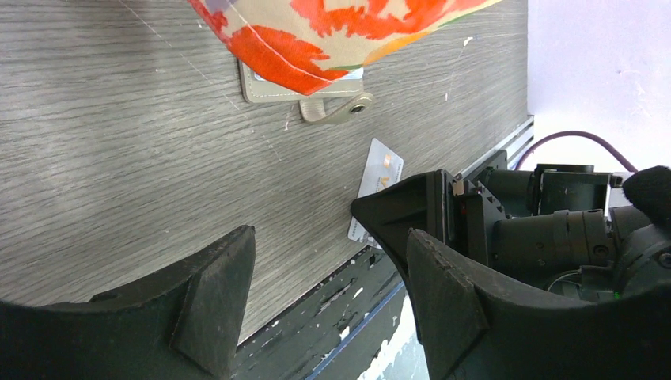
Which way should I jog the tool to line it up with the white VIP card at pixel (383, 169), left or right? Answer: right
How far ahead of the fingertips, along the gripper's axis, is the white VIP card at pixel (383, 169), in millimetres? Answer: approx. 124 millimetres
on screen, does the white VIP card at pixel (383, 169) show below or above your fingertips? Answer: above
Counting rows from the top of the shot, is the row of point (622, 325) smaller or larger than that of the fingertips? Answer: larger
